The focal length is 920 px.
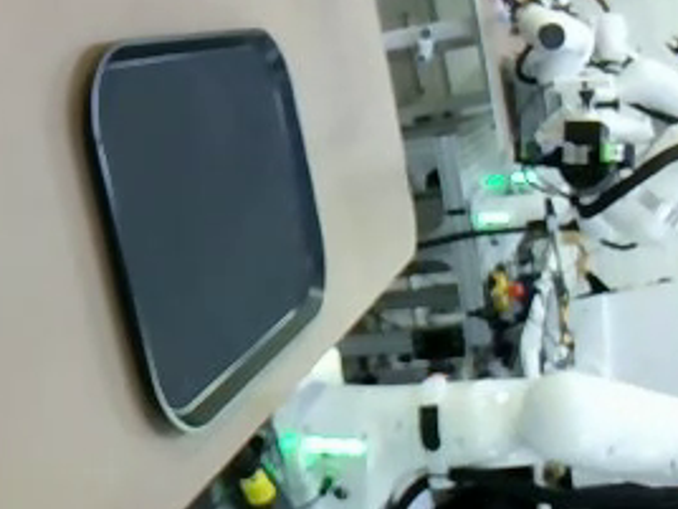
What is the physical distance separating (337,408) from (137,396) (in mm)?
609

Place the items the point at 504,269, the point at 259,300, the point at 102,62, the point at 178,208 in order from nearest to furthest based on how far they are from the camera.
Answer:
the point at 102,62 → the point at 178,208 → the point at 259,300 → the point at 504,269

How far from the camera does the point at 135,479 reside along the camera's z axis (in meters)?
0.544

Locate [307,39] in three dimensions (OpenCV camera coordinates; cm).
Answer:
(-3.0, -22.0, 92.8)

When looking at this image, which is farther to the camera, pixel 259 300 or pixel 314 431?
pixel 314 431

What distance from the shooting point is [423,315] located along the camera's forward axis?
2.788 metres

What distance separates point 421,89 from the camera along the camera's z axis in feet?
12.597

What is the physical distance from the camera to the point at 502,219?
256.2cm

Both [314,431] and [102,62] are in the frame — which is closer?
[102,62]

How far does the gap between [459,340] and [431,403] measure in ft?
5.140

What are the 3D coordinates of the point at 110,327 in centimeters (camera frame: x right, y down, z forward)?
(-13.7, 4.4, 53.9)

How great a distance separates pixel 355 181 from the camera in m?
1.024

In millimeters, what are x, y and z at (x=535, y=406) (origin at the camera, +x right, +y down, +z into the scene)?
(230, 175, 1049)

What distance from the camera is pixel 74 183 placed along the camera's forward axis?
20.48 inches

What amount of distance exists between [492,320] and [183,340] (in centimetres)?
199.5

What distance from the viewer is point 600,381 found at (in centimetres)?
104.8

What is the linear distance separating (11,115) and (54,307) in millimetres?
108

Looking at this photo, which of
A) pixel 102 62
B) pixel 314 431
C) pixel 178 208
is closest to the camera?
pixel 102 62

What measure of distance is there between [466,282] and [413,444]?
1400 mm

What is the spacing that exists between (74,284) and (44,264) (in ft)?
0.097

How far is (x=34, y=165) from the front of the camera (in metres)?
0.484

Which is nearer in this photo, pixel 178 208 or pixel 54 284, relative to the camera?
pixel 54 284

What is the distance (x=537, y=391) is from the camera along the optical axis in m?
1.063
